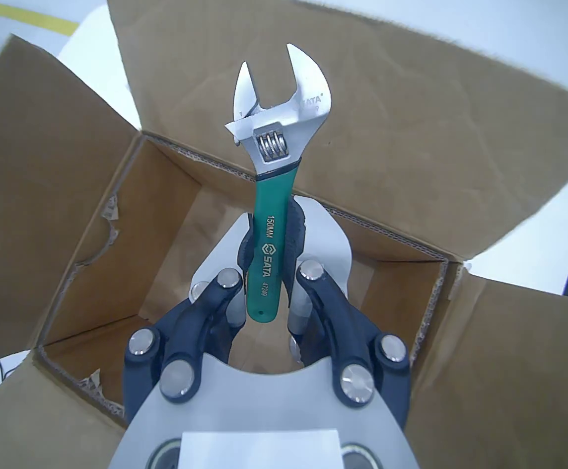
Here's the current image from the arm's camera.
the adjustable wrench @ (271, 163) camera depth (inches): 4.4
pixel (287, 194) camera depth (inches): 4.8
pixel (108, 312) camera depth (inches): 10.8
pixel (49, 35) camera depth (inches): 43.6
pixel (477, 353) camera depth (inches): 6.1
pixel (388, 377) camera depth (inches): 2.6
